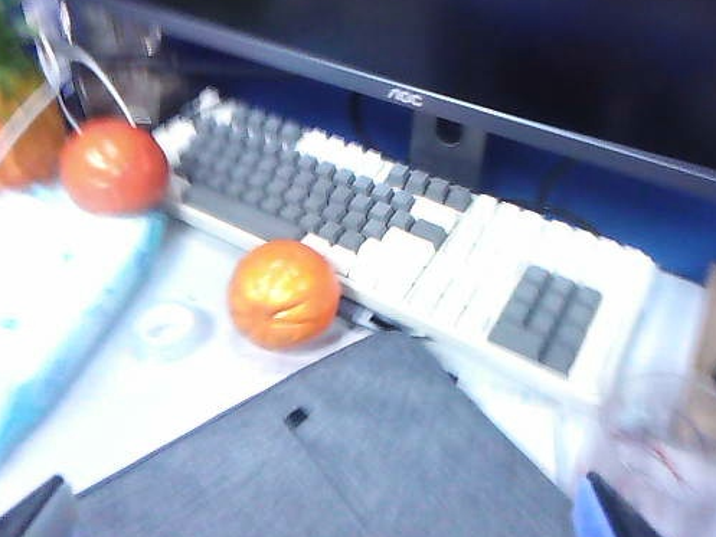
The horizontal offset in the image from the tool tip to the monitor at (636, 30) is 0.13 m right.
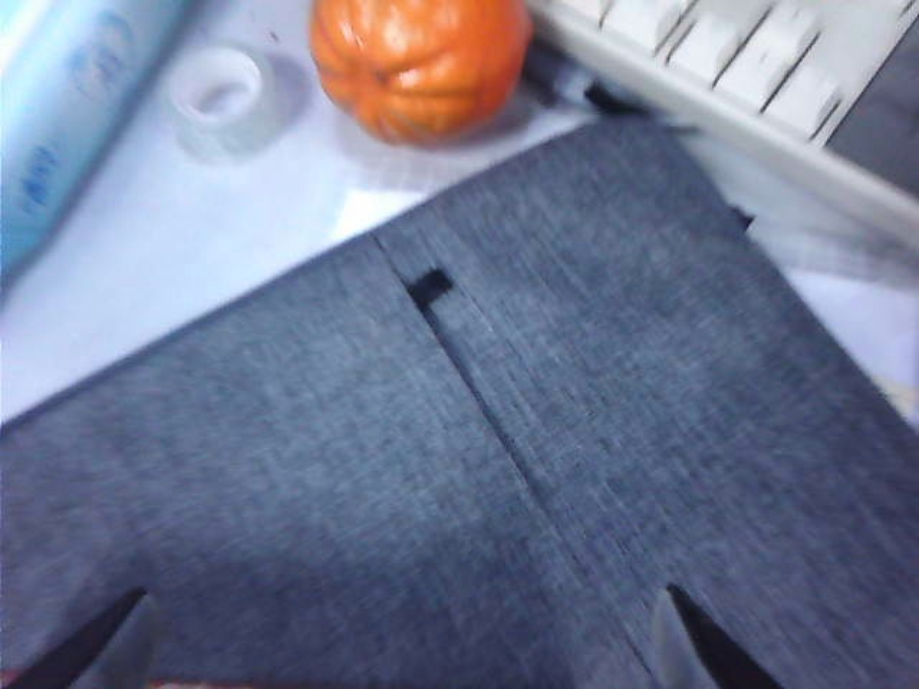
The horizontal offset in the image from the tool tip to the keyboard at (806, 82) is 0.12 m right.
